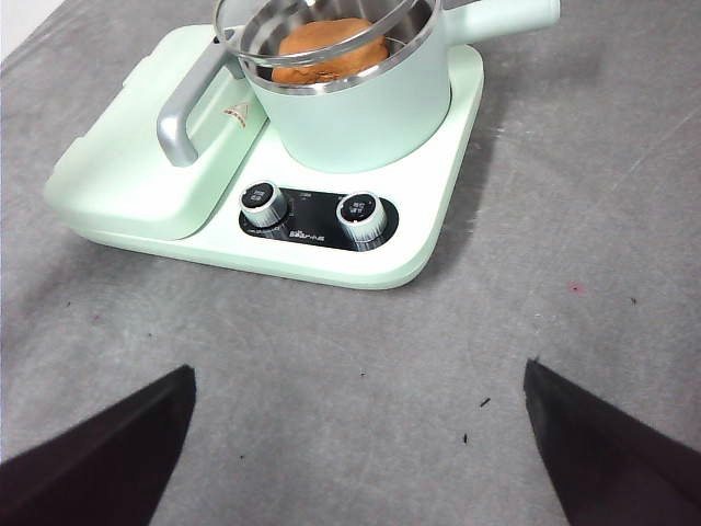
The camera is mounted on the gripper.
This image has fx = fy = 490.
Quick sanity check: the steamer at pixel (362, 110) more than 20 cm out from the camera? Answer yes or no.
yes
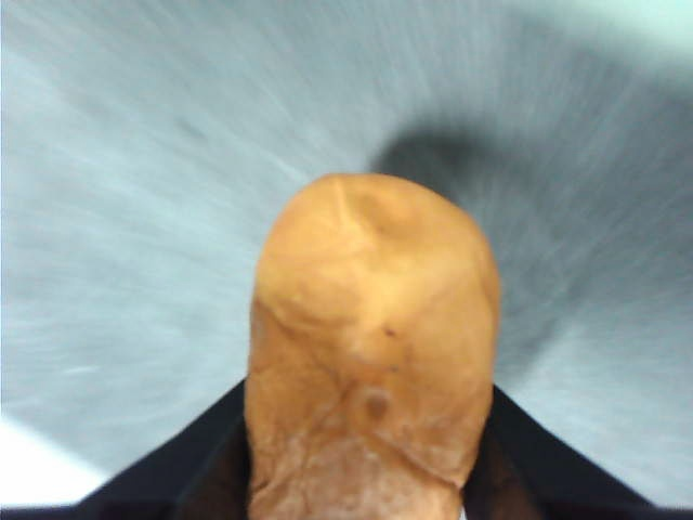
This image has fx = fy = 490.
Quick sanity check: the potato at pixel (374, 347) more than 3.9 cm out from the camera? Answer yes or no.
yes
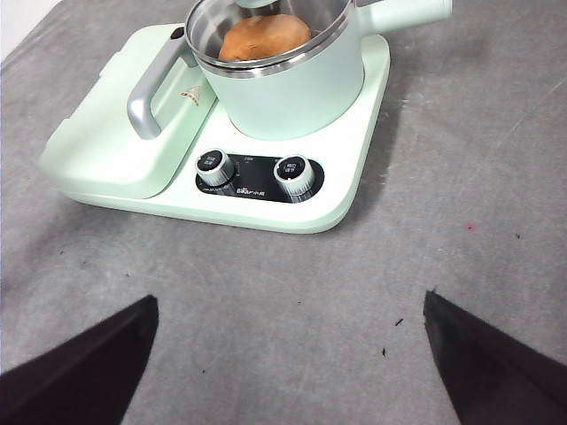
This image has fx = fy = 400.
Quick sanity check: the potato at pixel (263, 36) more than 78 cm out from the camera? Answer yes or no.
no
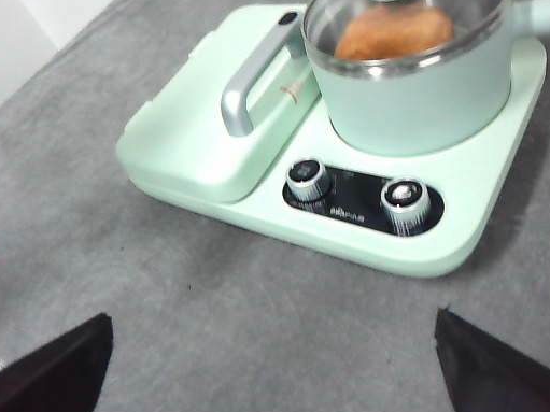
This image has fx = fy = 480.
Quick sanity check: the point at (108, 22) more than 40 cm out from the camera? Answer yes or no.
yes
